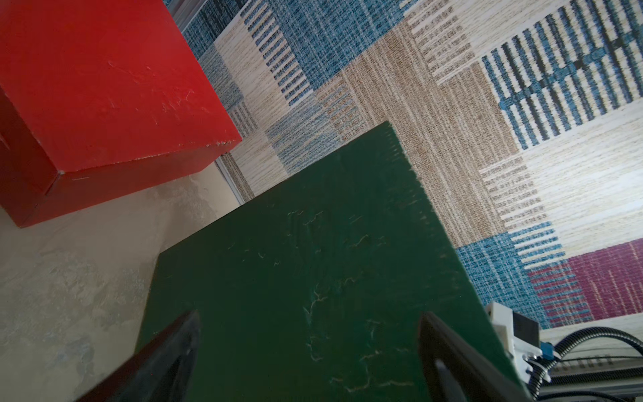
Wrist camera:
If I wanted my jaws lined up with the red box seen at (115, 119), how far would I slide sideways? Left: 19.1 centimeters
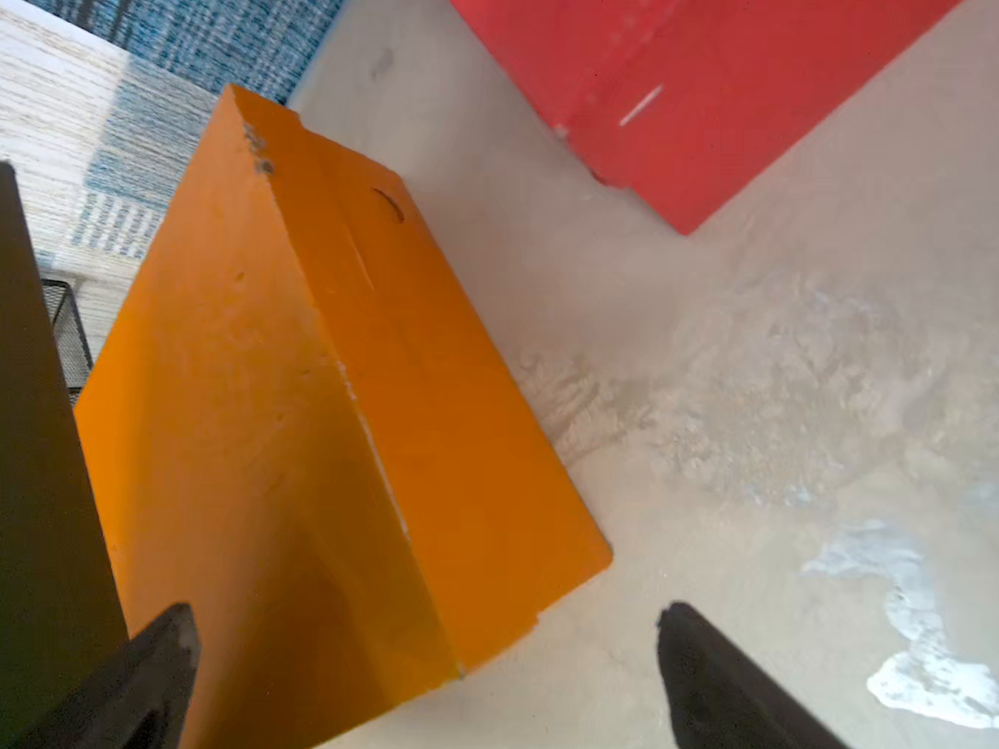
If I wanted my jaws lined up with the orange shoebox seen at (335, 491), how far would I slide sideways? Left: 3.2 centimeters
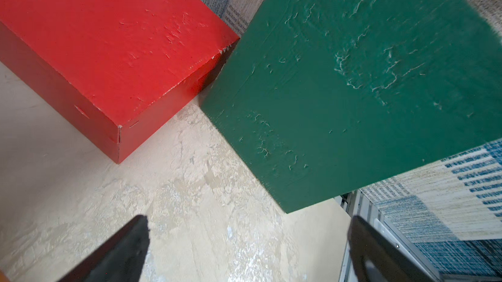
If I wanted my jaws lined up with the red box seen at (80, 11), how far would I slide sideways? Left: 19.5 centimeters
